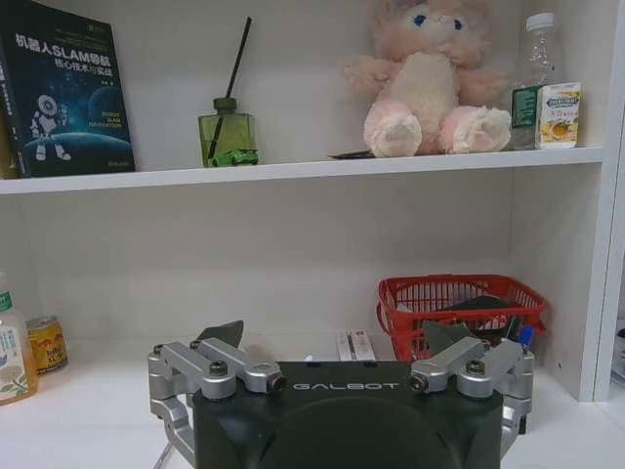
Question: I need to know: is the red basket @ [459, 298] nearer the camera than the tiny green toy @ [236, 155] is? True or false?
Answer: False

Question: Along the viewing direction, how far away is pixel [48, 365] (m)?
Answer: 0.640

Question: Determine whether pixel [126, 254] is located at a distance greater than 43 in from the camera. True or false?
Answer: False

